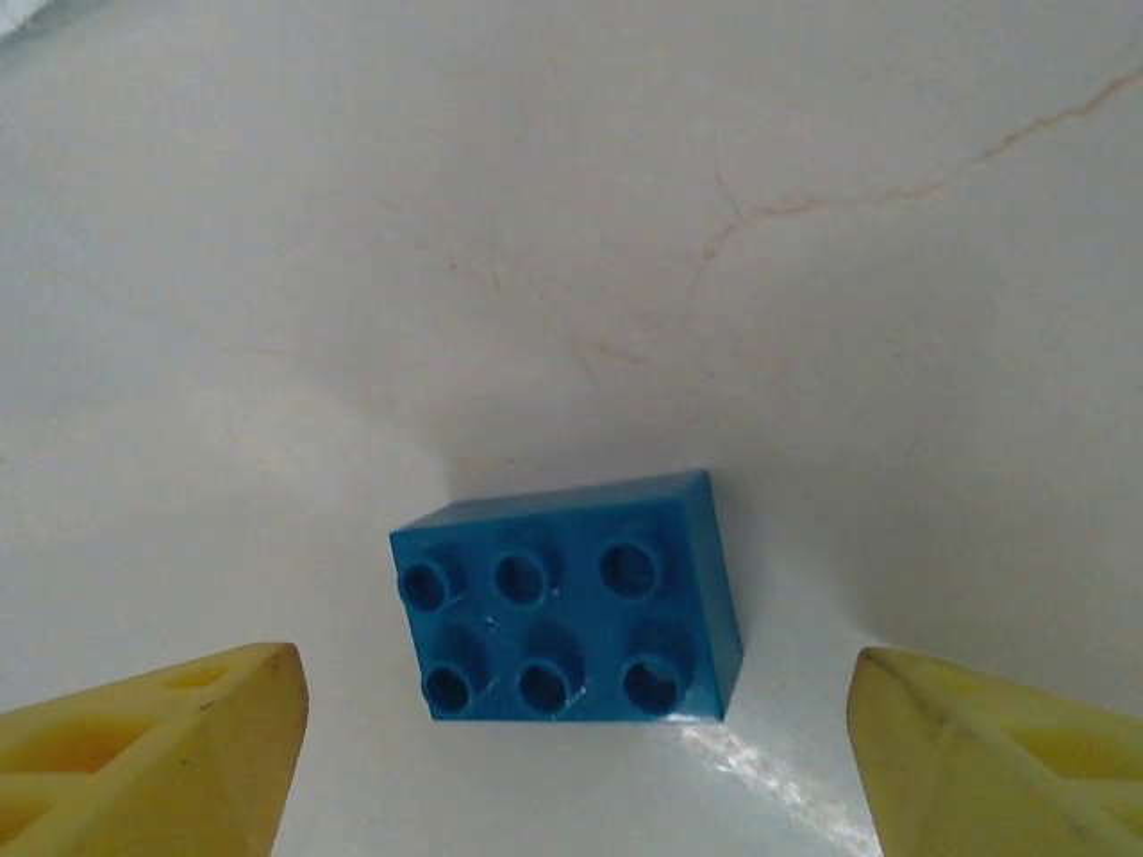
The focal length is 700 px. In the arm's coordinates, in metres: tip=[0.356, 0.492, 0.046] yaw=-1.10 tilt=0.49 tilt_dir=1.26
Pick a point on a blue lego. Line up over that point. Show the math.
Blue lego: pixel (561, 606)
Going straight down, the gripper lands at: (593, 660)
Offset right in the picture ≈ -0.004 m
Offset up in the picture ≈ 0.007 m
Picture right, in the arm's axes = (cos(yaw), sin(yaw)) = (cos(-1.10), sin(-1.10)) = (0.454, -0.891)
Picture up, in the arm's axes = (-sin(yaw), cos(yaw)) = (0.891, 0.454)
Move = offset right × picture right + offset up × picture up = -0.004 × (0.454, -0.891) + 0.007 × (0.891, 0.454) = (0.004, 0.007) m
New position = tip + move = (0.356, 0.492) + (0.004, 0.007) = (0.360, 0.499) m
Length of the move = √(0.004² + 0.007²) = 0.008 m
Already lined up (within 0.02 m)? 0.008 < 0.02, so yes
